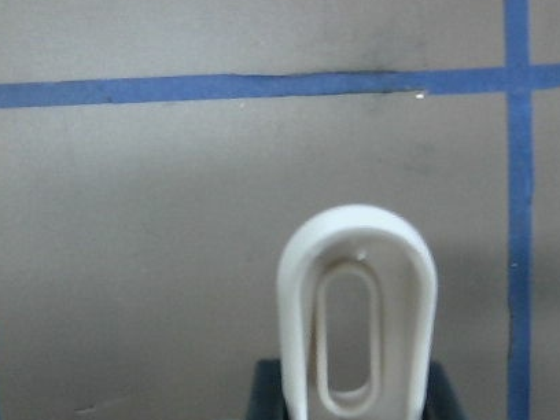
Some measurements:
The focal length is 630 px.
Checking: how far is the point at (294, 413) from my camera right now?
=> Roughly 0.131 m.
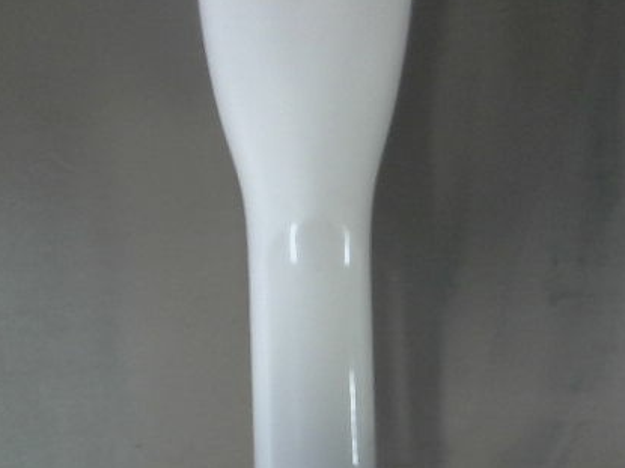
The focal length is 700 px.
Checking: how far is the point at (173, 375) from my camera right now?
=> Roughly 0.202 m.
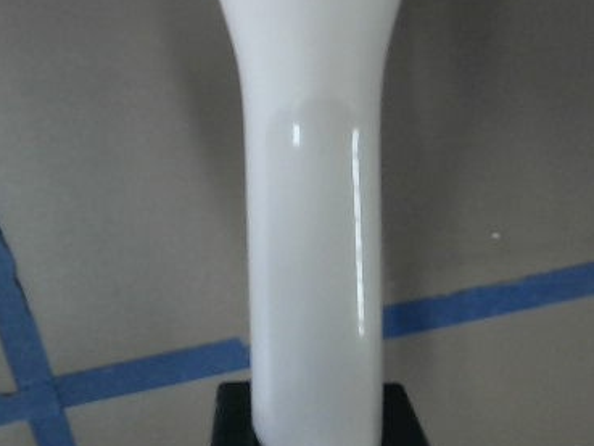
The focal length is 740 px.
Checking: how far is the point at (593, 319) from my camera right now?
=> Roughly 0.207 m.
